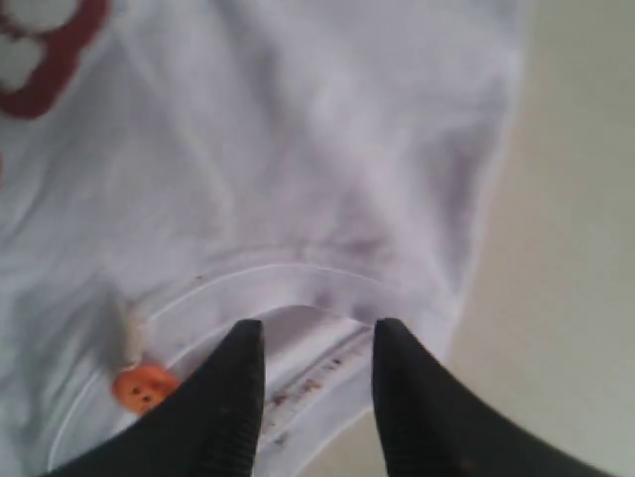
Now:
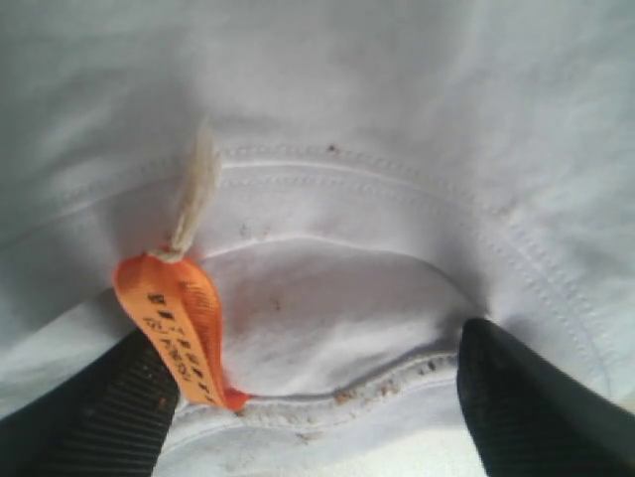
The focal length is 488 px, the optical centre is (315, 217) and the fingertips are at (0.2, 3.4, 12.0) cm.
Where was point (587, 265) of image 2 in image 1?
[363, 253]
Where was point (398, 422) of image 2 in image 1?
[340, 409]
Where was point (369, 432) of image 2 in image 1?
[323, 422]
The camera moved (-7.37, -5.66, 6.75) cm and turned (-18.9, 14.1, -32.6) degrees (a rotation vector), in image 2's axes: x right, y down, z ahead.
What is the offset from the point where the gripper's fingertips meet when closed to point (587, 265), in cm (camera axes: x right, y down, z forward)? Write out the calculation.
Match in image 1: (363, 253)
Lens distortion: small
With the camera's turn undone = (363, 253) rotated by (18.9, -14.1, 32.6) degrees = (266, 84)
Shift in x = 266 - 587 = -321 px
Pixels from centre = 266 - 315 = -49 px
Depth = (focal length × move right - pixels from centre × move ahead) / shift = (488 × (-7.37) - (-49) × 6.75) / (-321) = (-3596.56 - (-330.75)) / (-321) = -3265.81 / (-321) = 10.2 cm
Right of the camera = (x - centre x) × depth / focal length = (587 - 315) × 10.2 / 488 = 5.7 cm
Down from the camera = (y - centre y) × depth / focal length = (265 - 217) × 10.2 / 488 = 1.0 cm
Offset = (right, down, depth) - fingertips = (5.7, 1.0, 10.2) - (0.2, 3.4, 12.0) = (5.5, -2.4, -1.8) cm
Is that point where the fingertips would close? no
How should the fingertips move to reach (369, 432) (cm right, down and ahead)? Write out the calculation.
Match in image 1: (323, 422)
Lens distortion: small
With the camera's turn undone = (323, 422) rotated by (18.9, -14.1, 32.6) degrees = (144, 203)
Shift in y = 203 - 432 = -229 px
Pixels from centre = 203 - 217 = -14 px
Depth = (focal length × move down - pixels from centre × move ahead) / shift = (488 × (-5.66) - (-14) × 6.75) / (-229) = (-2762.08 - (-94.5)) / (-229) = -2667.58 / (-229) = 11.6 cm
Right of the camera = (x - centre x) × depth / focal length = (369 - 315) × 11.6 / 488 = 1.3 cm
Down from the camera = (y - centre y) × depth / focal length = (432 - 217) × 11.6 / 488 = 5.1 cm
Offset = (right, down, depth) - fingertips = (1.3, 5.1, 11.6) - (0.2, 3.4, 12.0) = (1.1, 1.7, -0.4) cm
Is that point where the fingertips would close? maybe
